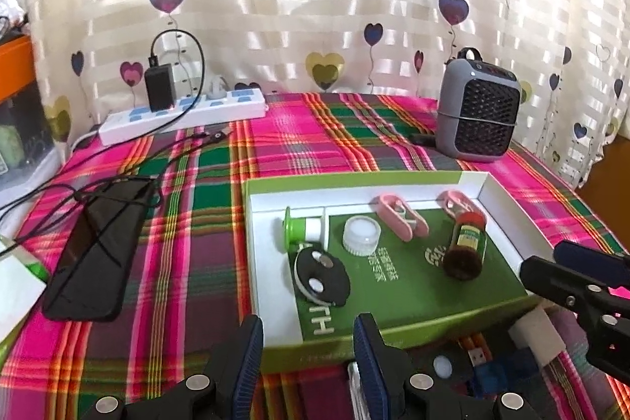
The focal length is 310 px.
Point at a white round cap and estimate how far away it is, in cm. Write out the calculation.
Position in the image: (362, 231)
Edge pixels: (344, 231), (378, 240)
Size in the image = √((378 - 344)² + (240 - 231)²) = 35 px
Physical size ≈ 2.6 cm
Depth = focal length × physical size / size in the image = 310 × 2.6 / 35 = 23.0 cm
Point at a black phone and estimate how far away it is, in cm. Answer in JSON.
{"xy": [86, 286], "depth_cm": 18.9}
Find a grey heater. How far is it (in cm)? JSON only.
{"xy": [480, 95], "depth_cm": 28.7}
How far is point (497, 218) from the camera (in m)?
0.266
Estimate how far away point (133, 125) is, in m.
0.367
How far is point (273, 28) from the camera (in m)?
0.413
